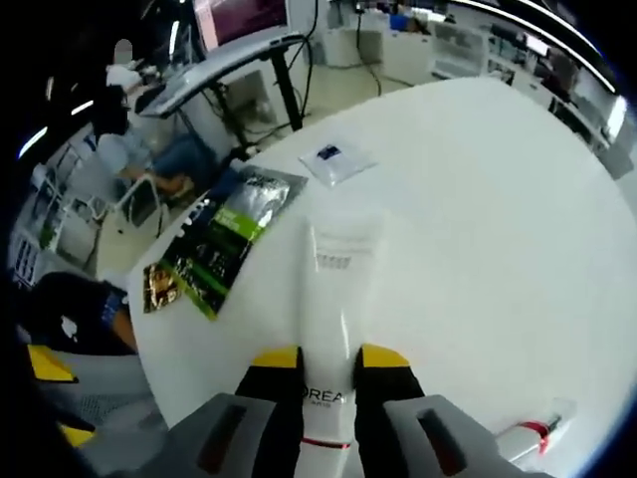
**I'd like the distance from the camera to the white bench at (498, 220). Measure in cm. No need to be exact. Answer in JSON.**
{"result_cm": 16}

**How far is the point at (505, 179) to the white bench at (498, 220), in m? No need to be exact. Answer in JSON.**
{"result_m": 0.08}

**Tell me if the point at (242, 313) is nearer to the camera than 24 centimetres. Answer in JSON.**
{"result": true}

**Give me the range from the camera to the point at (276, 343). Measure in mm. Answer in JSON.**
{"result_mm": 139}

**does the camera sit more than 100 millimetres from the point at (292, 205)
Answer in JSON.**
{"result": true}

